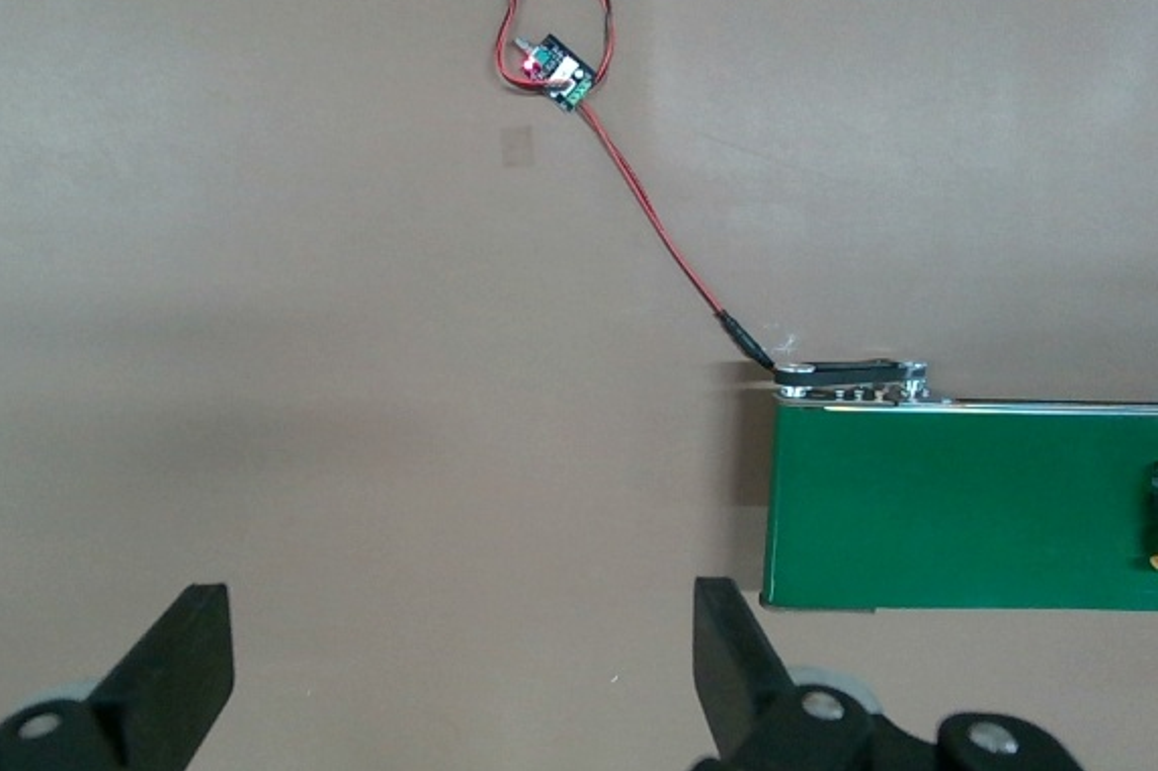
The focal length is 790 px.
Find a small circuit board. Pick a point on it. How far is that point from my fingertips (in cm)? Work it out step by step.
Where the fingertips would meet: at (467, 598), depth ≈ 16.4 cm
Small circuit board: at (547, 61), depth ≈ 57.6 cm
Ahead = object depth - fingertip depth = 57.6 - 16.4 = 41.2 cm
Right of the fingertips ≈ 3.3 cm
Down from the fingertips ≈ -23.9 cm
Straight-line distance = sqrt(ahead^2 + right^2 + down^2) = sqrt(41.2^2 + 3.3^2 + (-23.9)^2) = 47.7 cm
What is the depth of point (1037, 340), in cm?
62.0
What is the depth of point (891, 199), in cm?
60.4
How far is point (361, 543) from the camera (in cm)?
62.6
